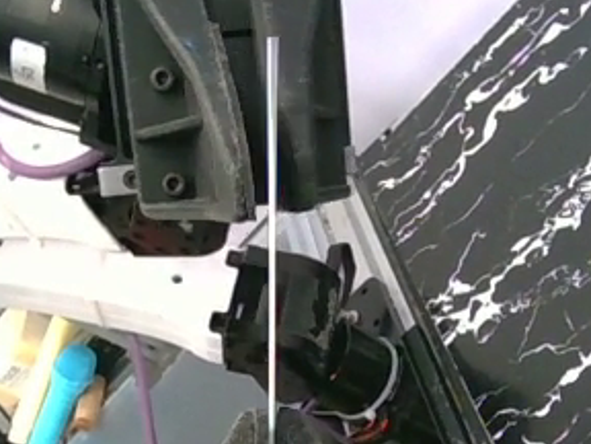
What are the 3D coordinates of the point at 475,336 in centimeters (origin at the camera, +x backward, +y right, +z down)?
(-54.6, 12.2, 7.8)

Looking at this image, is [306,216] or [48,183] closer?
[48,183]

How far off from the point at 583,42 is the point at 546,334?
241 millimetres

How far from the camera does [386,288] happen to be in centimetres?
64.7

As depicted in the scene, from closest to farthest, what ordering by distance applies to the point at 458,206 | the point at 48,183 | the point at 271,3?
the point at 271,3, the point at 48,183, the point at 458,206

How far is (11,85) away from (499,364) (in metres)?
0.341

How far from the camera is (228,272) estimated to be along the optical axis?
51.2cm

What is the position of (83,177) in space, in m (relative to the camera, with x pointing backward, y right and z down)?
(-0.397, -0.104, -0.021)

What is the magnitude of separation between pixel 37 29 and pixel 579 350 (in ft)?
1.136

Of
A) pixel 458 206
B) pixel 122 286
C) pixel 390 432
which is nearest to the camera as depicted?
pixel 122 286

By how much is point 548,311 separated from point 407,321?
4.97 inches

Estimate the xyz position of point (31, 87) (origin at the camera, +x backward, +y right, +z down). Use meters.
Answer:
(-0.328, -0.105, -0.053)

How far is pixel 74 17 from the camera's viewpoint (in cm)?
30.9

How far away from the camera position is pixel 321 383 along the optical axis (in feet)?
1.734

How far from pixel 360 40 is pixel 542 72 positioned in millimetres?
192

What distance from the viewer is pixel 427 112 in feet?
2.400

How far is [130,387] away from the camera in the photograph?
922mm

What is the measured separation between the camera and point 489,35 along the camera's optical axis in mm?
718

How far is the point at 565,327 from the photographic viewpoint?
1.614ft

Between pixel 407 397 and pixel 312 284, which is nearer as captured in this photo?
pixel 312 284

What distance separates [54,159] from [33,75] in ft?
0.302

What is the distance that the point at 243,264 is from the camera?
515mm

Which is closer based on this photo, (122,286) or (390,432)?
(122,286)
